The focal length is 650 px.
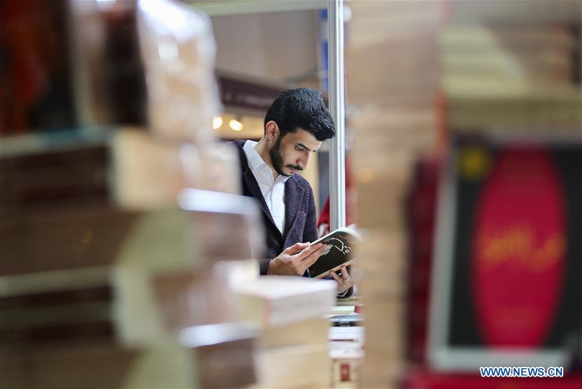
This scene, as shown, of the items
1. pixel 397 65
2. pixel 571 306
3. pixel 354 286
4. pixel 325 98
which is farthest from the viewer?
pixel 325 98

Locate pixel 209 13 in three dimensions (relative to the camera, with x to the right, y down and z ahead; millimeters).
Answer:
(-575, -1271, 4582)

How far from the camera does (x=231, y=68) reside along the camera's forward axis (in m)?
5.13

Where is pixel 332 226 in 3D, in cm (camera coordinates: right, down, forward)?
(28, 22, 440)

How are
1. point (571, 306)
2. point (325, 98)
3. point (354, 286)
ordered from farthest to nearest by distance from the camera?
point (325, 98), point (354, 286), point (571, 306)

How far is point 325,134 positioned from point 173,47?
2.09 metres

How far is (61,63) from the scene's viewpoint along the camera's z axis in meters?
0.89

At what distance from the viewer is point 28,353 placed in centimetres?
93

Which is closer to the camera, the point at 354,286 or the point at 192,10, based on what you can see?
the point at 192,10

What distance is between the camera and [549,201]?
2.70ft

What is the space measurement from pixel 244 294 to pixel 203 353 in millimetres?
157

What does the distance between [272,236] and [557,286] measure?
229 cm

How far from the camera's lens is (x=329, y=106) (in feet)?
14.2

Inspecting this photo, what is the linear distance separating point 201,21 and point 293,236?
2.18m

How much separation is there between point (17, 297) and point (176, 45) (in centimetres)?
43

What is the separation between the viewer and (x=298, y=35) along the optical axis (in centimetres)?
507

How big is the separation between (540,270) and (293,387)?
548mm

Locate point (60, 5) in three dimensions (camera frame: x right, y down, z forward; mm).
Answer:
(-315, -258, 887)

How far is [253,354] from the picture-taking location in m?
1.03

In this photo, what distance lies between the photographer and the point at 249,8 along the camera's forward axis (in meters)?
4.47

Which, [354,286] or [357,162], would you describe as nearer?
[357,162]

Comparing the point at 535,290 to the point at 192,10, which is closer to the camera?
the point at 535,290

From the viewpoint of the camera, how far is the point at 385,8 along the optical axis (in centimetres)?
100
